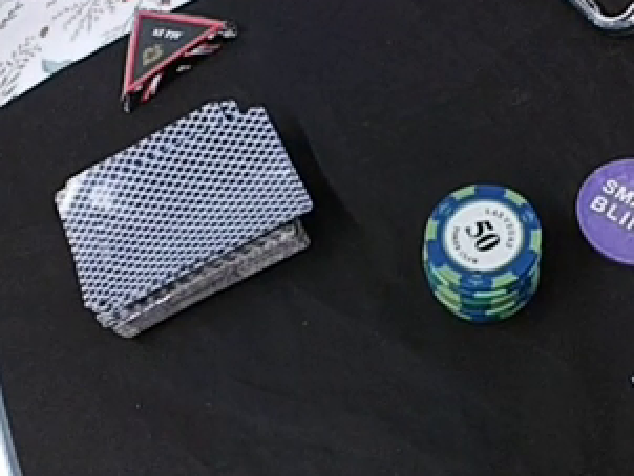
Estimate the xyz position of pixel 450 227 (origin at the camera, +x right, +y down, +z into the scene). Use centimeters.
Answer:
(4.6, -0.4, 24.2)

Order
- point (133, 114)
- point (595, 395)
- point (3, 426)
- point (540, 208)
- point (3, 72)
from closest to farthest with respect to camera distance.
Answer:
point (595, 395) < point (540, 208) < point (3, 426) < point (133, 114) < point (3, 72)

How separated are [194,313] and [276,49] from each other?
138 millimetres

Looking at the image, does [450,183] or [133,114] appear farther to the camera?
[133,114]

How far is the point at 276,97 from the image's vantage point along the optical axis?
1.081 feet

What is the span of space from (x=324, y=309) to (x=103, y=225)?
0.098 meters

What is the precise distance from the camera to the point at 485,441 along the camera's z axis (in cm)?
23.4

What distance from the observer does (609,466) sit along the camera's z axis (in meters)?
0.218

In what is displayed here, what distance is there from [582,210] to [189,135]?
163 mm

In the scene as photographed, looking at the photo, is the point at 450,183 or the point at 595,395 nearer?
the point at 595,395

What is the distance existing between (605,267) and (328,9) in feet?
0.623

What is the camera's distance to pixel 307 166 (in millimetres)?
306

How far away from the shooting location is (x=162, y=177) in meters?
0.292

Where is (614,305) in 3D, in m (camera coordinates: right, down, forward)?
(0.107, 0.025, 0.243)

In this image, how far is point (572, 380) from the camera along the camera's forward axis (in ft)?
0.773

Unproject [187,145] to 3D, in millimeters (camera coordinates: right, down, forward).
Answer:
(-54, -38, 296)

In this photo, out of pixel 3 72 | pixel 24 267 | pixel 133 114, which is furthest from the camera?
pixel 3 72

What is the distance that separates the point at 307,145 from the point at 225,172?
0.141 ft

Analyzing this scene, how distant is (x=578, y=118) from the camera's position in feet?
0.927

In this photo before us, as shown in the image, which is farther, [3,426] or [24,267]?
[24,267]

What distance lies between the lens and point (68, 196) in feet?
0.993

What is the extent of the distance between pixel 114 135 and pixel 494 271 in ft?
0.679

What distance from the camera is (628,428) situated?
0.222 meters
